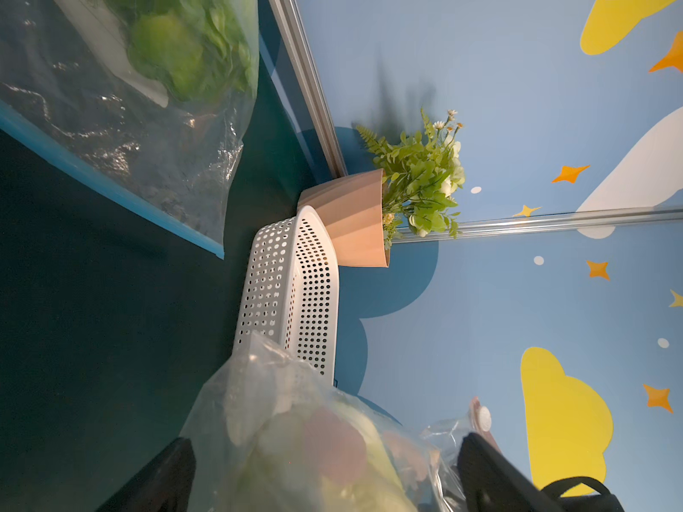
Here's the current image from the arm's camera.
Question: Which one's nearer, the spot at x=26, y=493 or the spot at x=193, y=219?
Answer: The spot at x=26, y=493

Question: Which one's nearer, the spot at x=141, y=163 or the spot at x=411, y=87?
Answer: The spot at x=141, y=163

Question: Which one's nearer, the spot at x=360, y=115 or the spot at x=664, y=219?
Answer: The spot at x=360, y=115

Question: From this vantage point, how far off is the spot at x=503, y=113? [centimetres]
Answer: 57.8 centimetres

Question: Please give distance of the spot at x=26, y=493 from the spot at x=141, y=163. [centimetres]
Answer: 21.0 centimetres

